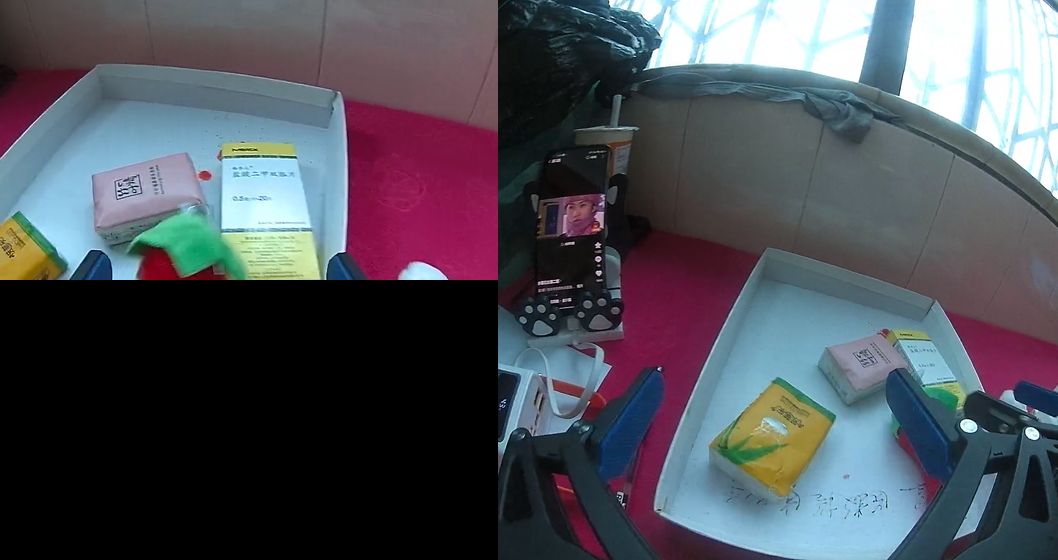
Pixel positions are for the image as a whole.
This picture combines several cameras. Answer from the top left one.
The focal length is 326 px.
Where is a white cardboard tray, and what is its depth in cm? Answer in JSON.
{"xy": [55, 169], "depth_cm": 26.4}
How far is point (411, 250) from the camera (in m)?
0.19
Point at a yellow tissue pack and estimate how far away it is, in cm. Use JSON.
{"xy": [10, 272], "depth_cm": 16.3}
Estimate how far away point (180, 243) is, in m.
0.14
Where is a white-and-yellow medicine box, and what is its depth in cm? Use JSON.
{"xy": [265, 222], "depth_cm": 18.9}
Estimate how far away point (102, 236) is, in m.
0.20
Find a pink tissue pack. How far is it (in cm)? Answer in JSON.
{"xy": [147, 196], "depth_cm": 19.9}
